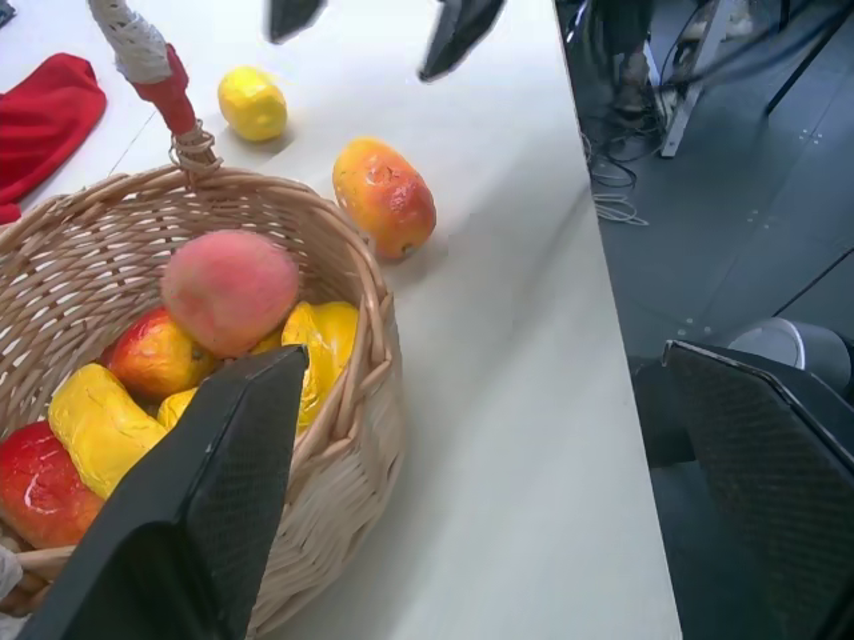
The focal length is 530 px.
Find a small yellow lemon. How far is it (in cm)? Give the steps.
Position in the image: (254, 107)
Edges: (227, 73), (277, 135)
Apparent size = √((277 − 227)² + (135 − 73)²) = 80 px
True size ≈ 6.4 cm
Distance from the camera = focal length × true size ÷ apparent size = 530 × 6.4 ÷ 80 = 42.4 cm
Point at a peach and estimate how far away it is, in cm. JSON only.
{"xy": [383, 194], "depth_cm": 33.1}
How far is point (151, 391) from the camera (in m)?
0.25
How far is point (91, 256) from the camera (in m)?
0.27
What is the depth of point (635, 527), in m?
0.25
